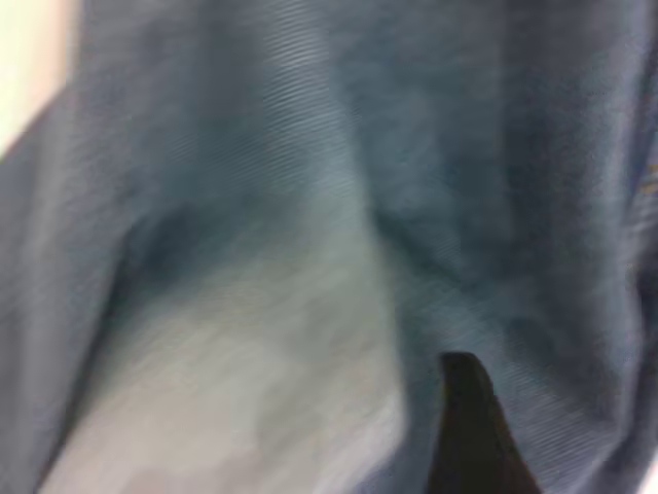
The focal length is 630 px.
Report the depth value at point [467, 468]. 8.5 centimeters
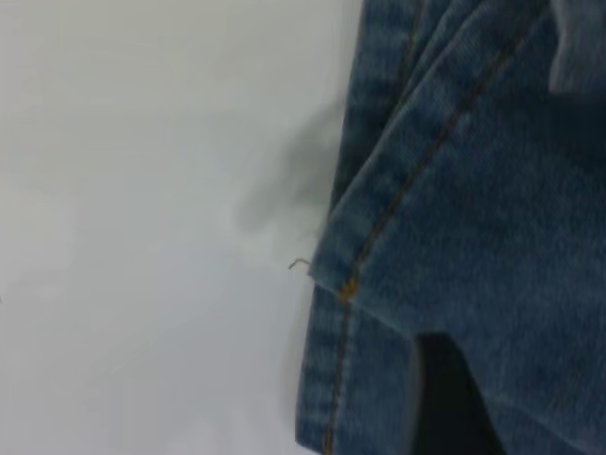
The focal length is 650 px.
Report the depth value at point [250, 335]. 23.4 centimeters
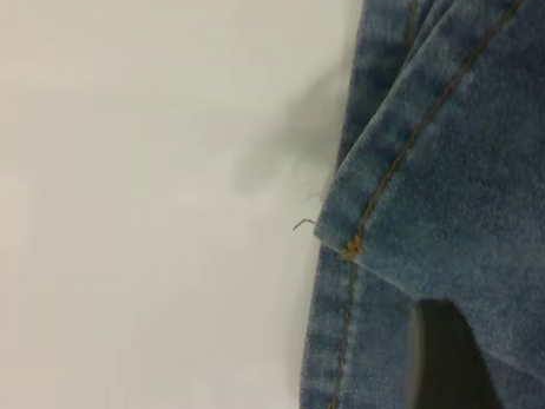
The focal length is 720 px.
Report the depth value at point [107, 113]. 25.4 centimeters
